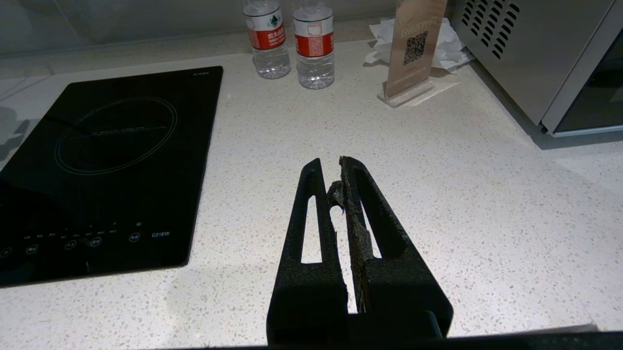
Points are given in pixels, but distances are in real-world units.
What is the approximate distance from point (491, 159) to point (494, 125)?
7.5 centimetres

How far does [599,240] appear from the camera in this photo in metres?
0.340

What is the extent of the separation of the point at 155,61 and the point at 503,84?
2.175 ft

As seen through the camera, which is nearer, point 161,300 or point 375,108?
point 161,300

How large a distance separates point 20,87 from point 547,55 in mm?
930

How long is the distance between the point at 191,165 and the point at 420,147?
1.082ft

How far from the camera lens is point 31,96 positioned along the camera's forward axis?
61.3 cm

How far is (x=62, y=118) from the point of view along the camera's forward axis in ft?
1.806

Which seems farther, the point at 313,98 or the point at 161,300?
the point at 313,98

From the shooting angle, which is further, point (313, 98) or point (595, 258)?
point (313, 98)

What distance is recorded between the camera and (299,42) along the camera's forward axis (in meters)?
0.509

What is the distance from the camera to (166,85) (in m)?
0.595

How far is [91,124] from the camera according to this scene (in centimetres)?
53.1

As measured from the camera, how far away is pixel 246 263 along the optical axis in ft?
1.136

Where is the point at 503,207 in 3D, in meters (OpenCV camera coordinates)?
(0.228, 0.038, 0.374)

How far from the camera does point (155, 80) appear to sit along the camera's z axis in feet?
2.006

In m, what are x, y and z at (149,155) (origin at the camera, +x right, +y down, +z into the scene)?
(-0.245, -0.030, 0.469)

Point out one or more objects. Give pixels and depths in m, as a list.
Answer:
- bench (486,218): 0.365 m
